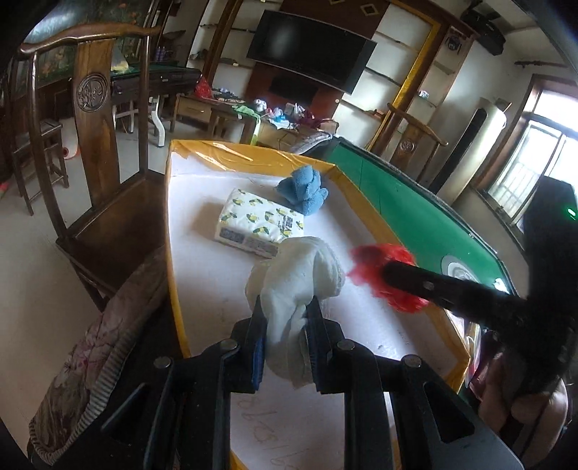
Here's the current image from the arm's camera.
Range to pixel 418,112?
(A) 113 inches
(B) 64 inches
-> B
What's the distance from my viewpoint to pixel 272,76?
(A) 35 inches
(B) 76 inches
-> B
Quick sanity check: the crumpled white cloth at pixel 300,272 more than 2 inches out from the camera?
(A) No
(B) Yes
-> B
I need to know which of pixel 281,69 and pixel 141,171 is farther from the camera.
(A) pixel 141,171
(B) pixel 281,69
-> B
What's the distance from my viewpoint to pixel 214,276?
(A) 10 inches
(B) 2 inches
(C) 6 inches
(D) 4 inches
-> C
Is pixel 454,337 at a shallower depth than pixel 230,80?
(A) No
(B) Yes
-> B
